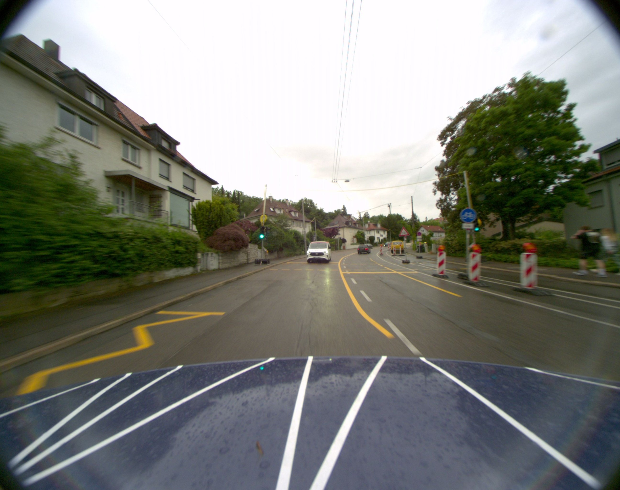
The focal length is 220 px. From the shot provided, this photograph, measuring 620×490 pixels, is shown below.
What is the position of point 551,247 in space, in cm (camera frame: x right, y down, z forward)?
(1208, 3, 1095)

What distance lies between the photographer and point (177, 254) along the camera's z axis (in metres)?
9.65

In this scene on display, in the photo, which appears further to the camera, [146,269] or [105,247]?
[146,269]

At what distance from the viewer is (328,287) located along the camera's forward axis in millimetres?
8849

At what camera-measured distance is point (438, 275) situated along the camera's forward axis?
958 cm

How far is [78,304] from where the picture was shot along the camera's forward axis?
5827 millimetres

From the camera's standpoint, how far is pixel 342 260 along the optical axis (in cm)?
2317

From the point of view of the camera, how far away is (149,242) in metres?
8.03

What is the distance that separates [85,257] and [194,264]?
5304mm

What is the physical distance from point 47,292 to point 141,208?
846 centimetres

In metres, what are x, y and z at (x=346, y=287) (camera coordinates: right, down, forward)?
(1.41, 1.60, 8.68)

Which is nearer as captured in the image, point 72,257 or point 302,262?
point 72,257

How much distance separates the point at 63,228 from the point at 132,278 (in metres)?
2.52

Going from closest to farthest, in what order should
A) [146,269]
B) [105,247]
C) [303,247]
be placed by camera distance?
1. [105,247]
2. [146,269]
3. [303,247]

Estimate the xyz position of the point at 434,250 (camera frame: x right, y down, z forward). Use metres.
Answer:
(14.44, 0.37, 25.62)

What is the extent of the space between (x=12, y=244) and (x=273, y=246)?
61.5 ft

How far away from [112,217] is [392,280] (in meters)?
10.8

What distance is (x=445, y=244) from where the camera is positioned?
20625mm

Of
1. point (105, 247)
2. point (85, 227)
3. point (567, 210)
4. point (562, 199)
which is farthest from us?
point (567, 210)

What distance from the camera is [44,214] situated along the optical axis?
5412 millimetres

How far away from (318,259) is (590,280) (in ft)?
50.8

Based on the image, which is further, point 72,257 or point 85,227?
point 85,227

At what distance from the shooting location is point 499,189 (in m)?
13.4
